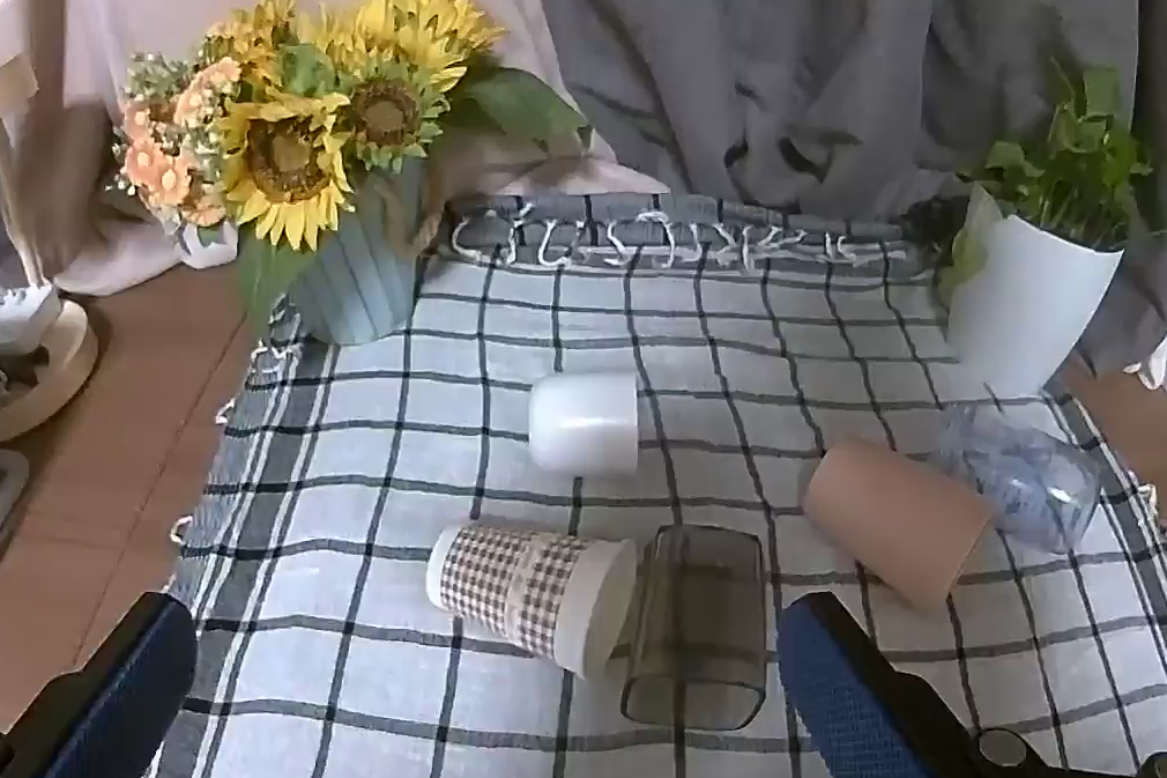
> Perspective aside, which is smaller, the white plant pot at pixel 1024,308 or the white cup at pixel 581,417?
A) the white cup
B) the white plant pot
A
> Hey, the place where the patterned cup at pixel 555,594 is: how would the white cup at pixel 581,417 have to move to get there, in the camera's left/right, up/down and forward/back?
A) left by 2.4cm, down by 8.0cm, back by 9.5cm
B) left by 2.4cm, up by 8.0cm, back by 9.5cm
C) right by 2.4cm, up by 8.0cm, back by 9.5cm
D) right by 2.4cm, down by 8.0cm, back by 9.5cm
A
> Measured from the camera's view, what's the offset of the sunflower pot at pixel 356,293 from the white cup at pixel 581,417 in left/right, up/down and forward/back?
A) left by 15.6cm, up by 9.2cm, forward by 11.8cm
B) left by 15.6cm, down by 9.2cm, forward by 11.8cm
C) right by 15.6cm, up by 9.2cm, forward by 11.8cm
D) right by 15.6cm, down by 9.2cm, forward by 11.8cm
A
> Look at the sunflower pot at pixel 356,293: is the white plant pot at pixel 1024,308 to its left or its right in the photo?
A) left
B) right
B
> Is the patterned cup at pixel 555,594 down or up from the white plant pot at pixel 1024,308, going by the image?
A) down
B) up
A
